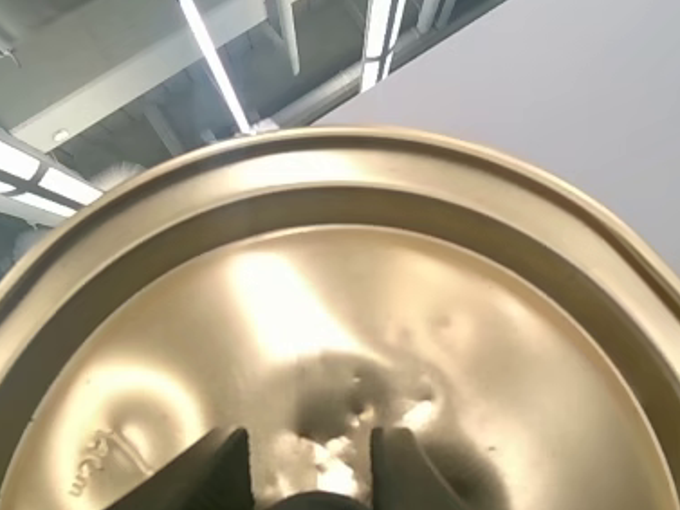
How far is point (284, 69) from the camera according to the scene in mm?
3270

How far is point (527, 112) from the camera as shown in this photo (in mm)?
402

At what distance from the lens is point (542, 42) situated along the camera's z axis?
16.38 inches

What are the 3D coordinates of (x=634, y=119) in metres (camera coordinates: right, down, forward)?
(0.166, -0.077, 0.389)

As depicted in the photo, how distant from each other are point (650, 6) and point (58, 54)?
2.263m

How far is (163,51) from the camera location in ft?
8.517

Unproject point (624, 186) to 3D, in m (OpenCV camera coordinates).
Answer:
(0.158, -0.038, 0.380)

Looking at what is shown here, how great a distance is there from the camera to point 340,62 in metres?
3.549

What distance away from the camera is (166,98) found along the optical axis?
2.919 m

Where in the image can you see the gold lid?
(518,375)

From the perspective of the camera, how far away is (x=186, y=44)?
2630mm

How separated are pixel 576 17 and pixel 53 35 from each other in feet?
7.131

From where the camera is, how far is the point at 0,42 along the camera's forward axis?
7.115 ft
